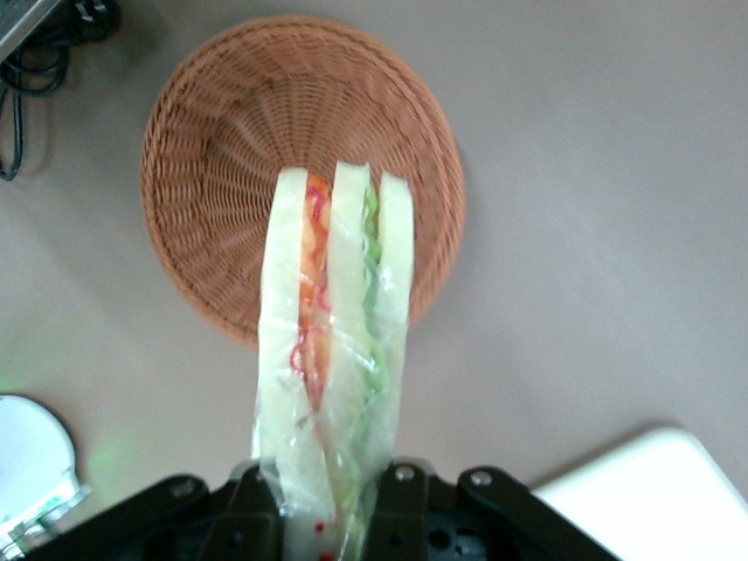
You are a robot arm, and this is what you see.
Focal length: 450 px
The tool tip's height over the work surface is 29cm.
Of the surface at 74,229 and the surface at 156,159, the surface at 156,159 is higher.
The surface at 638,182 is 0cm above the work surface.
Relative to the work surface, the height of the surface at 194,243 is 3cm.
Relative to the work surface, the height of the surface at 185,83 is 5cm.
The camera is 43cm above the work surface.
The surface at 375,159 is 2cm above the work surface.
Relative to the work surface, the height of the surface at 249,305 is 3cm.
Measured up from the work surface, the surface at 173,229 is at 4cm.
